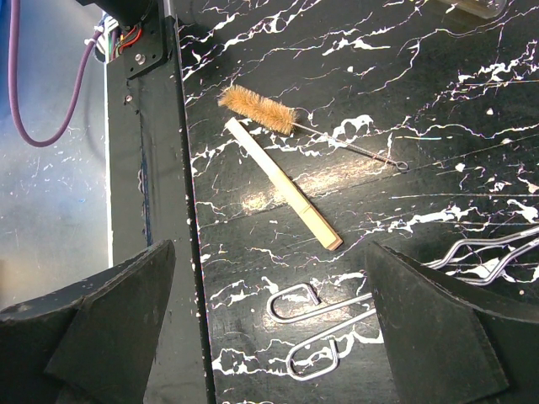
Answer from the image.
Out of the brush near column 280, row 118 and the pale wooden stick, the TCP is closer to the pale wooden stick.
